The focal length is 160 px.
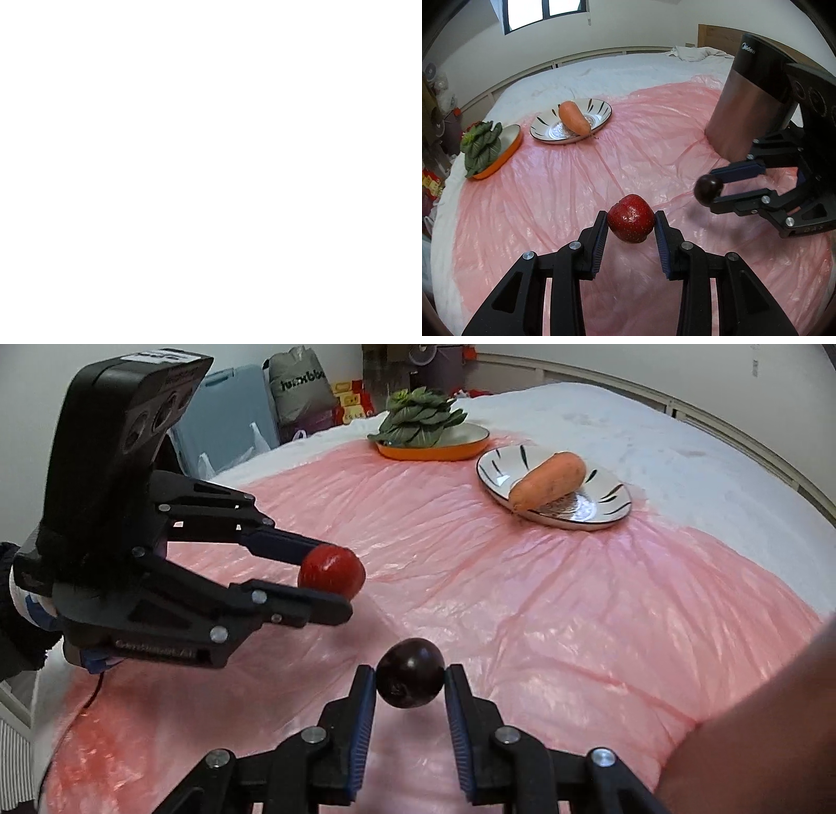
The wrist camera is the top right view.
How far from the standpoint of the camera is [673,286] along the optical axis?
0.119 m

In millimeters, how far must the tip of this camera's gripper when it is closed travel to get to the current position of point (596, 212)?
57

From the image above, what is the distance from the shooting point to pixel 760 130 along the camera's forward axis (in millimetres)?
180

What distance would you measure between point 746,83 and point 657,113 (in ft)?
0.644

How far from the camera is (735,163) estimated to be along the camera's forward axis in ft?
0.418

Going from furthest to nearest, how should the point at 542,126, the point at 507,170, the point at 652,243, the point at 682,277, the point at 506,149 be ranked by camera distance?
the point at 542,126, the point at 506,149, the point at 507,170, the point at 652,243, the point at 682,277

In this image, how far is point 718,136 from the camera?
0.256 meters

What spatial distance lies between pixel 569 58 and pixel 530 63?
0.428 m

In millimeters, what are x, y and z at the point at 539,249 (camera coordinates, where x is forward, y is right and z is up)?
(135, -96, -80)

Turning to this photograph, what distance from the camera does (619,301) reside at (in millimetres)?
113

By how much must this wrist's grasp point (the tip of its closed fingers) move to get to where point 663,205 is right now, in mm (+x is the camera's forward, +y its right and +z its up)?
(46, 39, -1)

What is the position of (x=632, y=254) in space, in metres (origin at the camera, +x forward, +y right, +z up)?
(0.145, 0.002, -0.081)

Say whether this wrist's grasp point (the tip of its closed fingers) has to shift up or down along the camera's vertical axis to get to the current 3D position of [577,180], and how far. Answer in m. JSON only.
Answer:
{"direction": "up", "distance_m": 0.027}

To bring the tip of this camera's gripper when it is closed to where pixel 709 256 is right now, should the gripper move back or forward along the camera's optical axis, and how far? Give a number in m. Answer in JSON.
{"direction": "back", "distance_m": 0.061}

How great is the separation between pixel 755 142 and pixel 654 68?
720 millimetres

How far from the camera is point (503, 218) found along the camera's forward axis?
0.153 metres

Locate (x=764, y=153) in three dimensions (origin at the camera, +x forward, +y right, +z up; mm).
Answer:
(111, 130, 20)

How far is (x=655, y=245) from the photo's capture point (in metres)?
0.156

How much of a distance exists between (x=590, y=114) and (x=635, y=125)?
0.137 meters

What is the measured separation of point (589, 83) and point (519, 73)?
1379 millimetres

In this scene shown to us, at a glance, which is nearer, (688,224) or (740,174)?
(740,174)

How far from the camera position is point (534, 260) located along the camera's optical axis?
0.060 meters

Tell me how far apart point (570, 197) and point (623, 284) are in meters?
0.117

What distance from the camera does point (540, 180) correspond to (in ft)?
0.651

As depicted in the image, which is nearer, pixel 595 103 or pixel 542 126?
pixel 542 126

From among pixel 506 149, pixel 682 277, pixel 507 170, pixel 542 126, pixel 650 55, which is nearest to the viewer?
pixel 682 277

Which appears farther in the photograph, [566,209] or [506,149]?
[506,149]
